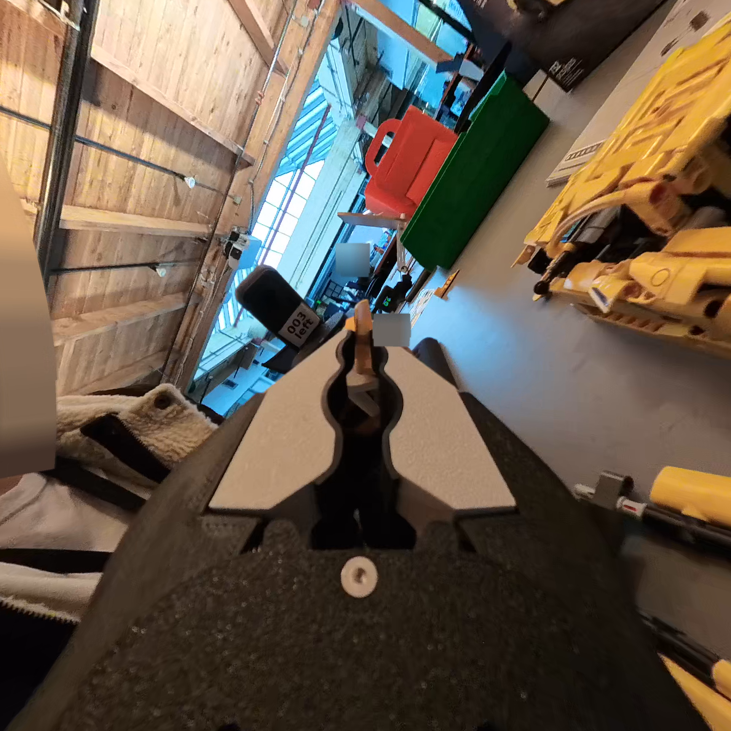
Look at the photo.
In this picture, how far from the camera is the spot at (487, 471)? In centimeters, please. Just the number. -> 7.1
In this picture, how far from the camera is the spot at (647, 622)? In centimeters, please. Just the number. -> 9.2
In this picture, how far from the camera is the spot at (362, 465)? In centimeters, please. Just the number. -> 26.3
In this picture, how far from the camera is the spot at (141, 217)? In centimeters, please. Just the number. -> 352.5
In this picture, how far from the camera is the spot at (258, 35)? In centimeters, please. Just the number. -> 357.4
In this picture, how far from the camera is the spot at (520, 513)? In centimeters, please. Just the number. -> 6.3
